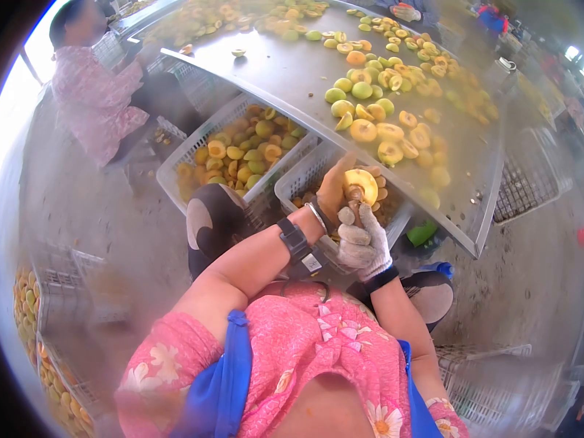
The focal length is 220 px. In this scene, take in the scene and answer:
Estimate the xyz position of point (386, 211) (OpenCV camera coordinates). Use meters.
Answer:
(0.362, -0.030, 0.807)

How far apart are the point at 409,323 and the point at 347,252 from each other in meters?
0.17

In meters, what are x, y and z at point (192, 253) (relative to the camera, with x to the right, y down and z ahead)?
(-0.213, 0.072, 0.439)

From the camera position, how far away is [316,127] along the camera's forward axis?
496 millimetres

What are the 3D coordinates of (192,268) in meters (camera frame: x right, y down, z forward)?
(-0.216, 0.106, 0.439)

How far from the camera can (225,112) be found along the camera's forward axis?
76.4cm

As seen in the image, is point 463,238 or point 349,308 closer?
point 349,308

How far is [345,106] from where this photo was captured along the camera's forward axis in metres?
0.53

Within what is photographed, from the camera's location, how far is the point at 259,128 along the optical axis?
753 millimetres

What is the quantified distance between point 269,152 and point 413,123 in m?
0.47

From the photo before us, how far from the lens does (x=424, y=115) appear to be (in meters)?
0.58

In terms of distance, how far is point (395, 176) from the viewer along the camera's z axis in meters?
0.44

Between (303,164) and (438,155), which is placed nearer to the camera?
(438,155)

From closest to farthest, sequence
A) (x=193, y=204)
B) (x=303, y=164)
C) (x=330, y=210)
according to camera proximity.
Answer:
1. (x=330, y=210)
2. (x=193, y=204)
3. (x=303, y=164)

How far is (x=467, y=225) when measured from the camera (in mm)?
455

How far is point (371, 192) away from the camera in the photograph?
0.37m

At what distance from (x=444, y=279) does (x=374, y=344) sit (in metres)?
0.25

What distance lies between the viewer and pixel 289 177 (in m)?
0.66

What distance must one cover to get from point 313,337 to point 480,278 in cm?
107.2

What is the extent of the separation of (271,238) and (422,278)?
343 millimetres

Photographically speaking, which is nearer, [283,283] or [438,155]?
[283,283]

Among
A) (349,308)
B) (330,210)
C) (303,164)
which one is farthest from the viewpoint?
(303,164)

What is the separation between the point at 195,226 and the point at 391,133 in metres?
0.51
